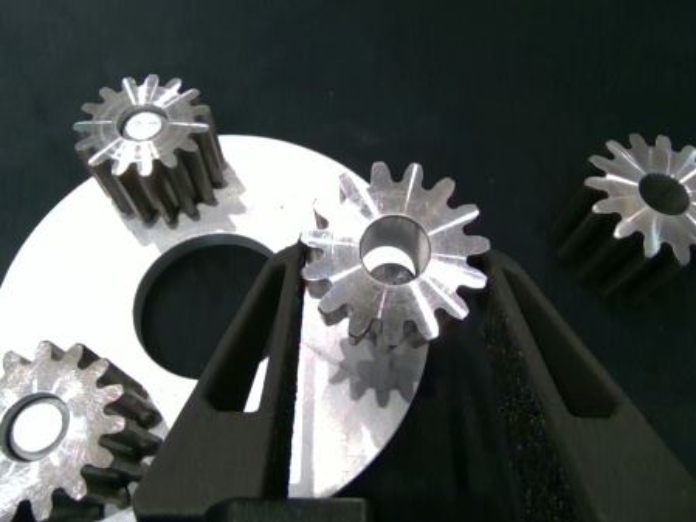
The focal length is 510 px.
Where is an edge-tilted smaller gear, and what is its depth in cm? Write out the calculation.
Position in the image: (70, 388)
Edges: (32, 360), (60, 505)
Span in pixels = √((60 - 32)² + (505 - 360)²) = 148 px
True span ≈ 3.3 cm
Depth = focal length × true span / span in pixels = 510 × 3.3 / 148 = 11.4 cm
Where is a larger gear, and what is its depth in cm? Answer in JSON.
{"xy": [389, 222], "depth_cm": 11.6}
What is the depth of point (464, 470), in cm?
14.3
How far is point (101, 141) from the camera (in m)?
0.142
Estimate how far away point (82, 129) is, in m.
0.145
